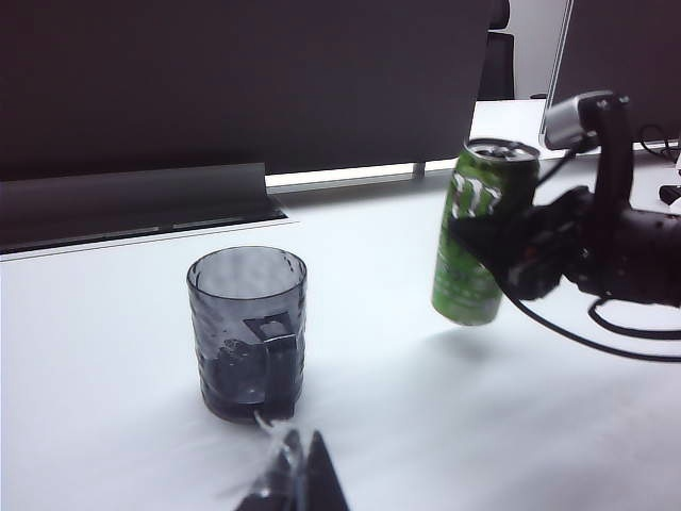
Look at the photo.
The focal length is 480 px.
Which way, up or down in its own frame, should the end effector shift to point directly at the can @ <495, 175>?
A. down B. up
A

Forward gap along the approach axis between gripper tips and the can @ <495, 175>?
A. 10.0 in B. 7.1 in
A

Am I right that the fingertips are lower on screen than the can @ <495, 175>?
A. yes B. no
A

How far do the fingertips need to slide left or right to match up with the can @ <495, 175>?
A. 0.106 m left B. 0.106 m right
B

